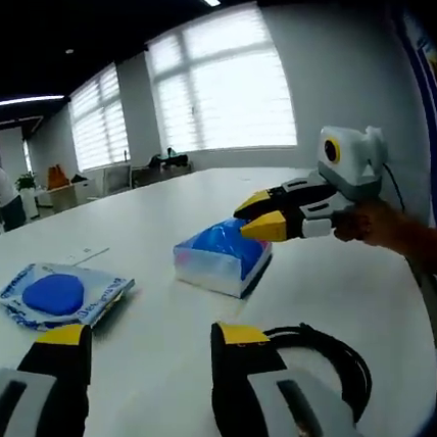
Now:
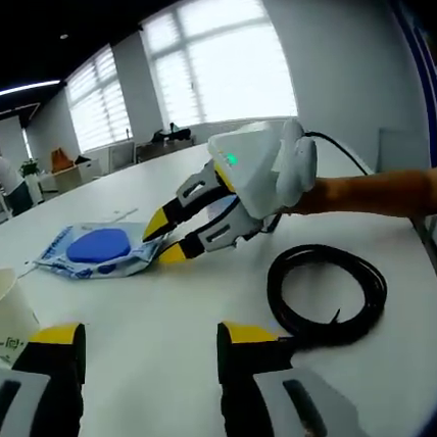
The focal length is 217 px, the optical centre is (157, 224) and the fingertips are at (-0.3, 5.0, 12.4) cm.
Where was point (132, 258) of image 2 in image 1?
[74, 320]
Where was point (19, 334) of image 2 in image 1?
out of view
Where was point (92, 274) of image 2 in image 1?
[38, 326]
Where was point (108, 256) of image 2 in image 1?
[56, 310]
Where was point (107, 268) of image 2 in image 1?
[51, 324]
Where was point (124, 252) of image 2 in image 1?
[71, 309]
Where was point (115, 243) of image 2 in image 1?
[67, 295]
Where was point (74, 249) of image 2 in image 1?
[28, 293]
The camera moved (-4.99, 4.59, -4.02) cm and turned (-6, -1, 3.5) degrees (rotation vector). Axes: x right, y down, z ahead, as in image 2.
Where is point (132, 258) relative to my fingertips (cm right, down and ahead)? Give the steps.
Match in image 1: (74, 320)
Lens distortion: too large to triangulate
Depth by eye: about 26.3 cm
Right of the camera = (x - centre x) * depth / focal length = (132 - 157) * 26.3 / 217 = -3.0 cm
Down from the camera = (y - centre y) * depth / focal length = (258 - 224) * 26.3 / 217 = 4.1 cm
From the fingertips = (right, down, depth) - fingertips = (-3.0, 4.1, 26.3) - (-0.3, 5.0, 12.4) = (-2.7, -0.9, 13.9) cm
Between the fingers? no
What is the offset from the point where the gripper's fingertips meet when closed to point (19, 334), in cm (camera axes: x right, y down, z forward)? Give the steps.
Match in image 1: out of view, so can't triangulate
Depth by eye: about 13.0 cm
Right of the camera: about -10.9 cm
Down from the camera: about 8.8 cm
From the fingertips = (right, down, depth) - fingertips = (-10.9, 8.8, 13.0) - (-0.3, 5.0, 12.4) = (-10.6, 3.8, 0.6) cm
Between the fingers? no
